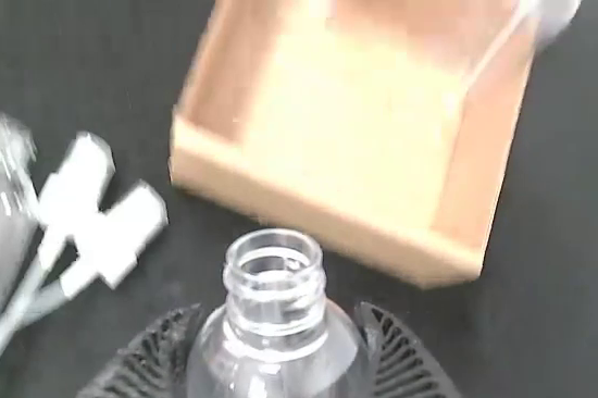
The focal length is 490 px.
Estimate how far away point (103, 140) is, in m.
0.251
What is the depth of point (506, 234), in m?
0.301
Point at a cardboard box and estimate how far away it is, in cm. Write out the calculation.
Location: (307, 212)
Opposite edges: (204, 34), (510, 147)
Size in the image = sqrt((510 - 204)**2 + (147 - 34)**2) = 326 px
True size ~ 15.8 cm
Distance from the camera = focal length * true size / size in the image = 490 * 15.8 / 326 = 23.7 cm
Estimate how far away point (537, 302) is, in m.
0.297
